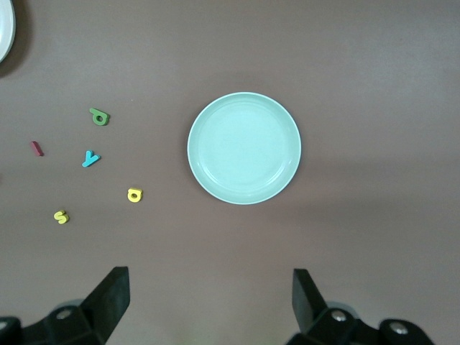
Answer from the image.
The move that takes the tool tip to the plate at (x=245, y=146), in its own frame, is 3.9 centimetres to the right, 6.8 centimetres up and 35.2 centimetres forward.
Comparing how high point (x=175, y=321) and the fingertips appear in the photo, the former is lower.
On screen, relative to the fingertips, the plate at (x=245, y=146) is higher.
